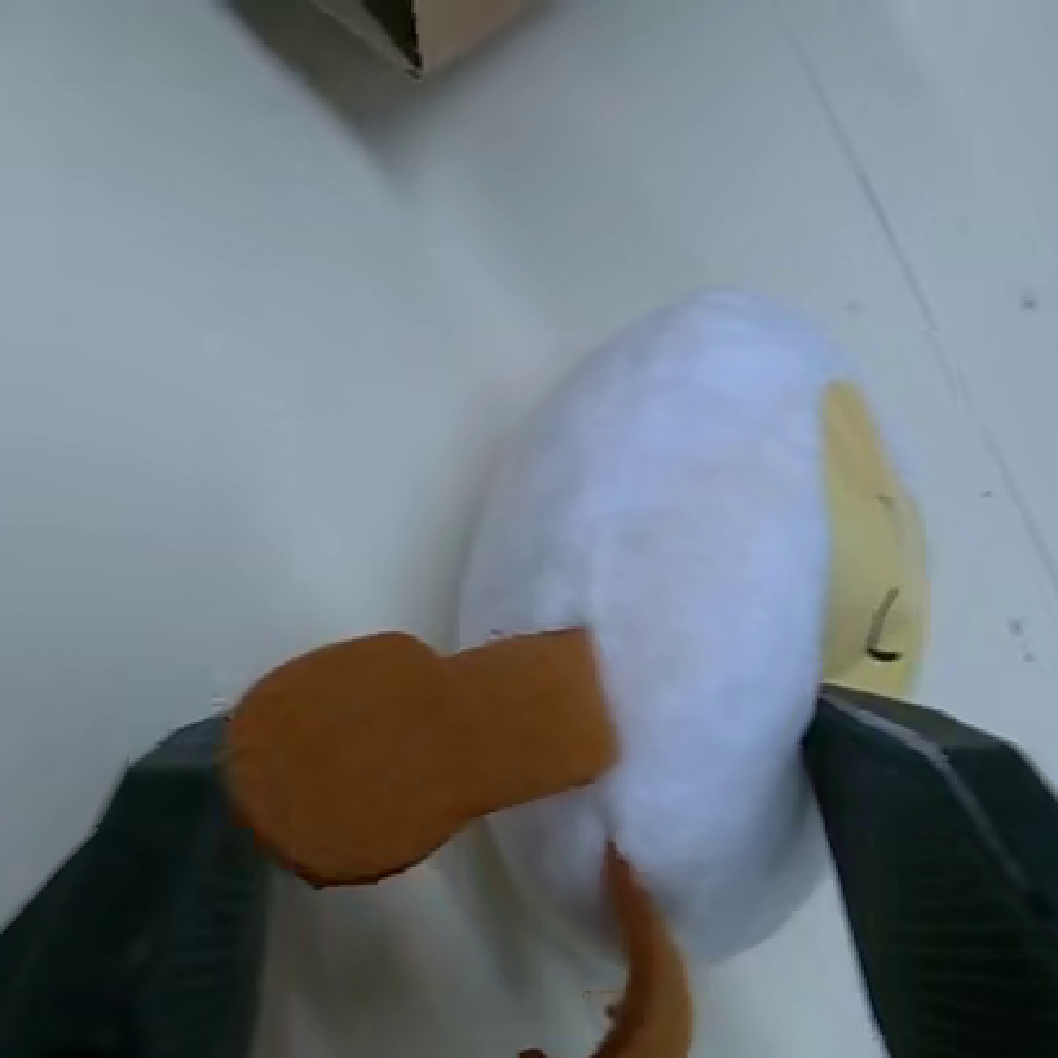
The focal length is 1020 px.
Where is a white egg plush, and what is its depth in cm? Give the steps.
Pixel: (658, 505)
Edges: (462, 611), (823, 633)
Size in the image = sqrt((823 - 462)**2 + (633 - 611)**2) = 362 px
True size ~ 3.5 cm
Distance from the camera = focal length * true size / size in the image = 1020 * 3.5 / 362 = 9.9 cm
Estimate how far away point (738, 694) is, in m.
0.088
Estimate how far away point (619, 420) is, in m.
0.099
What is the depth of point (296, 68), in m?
0.143
